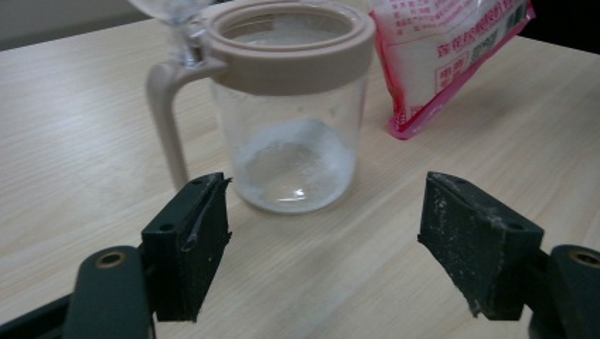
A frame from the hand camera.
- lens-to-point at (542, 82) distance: 0.288 m
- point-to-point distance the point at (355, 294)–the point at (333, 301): 0.011 m
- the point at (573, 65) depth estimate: 0.317 m
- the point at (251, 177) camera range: 0.157 m
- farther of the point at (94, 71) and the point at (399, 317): the point at (94, 71)
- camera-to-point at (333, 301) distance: 0.133 m
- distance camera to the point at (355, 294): 0.135 m
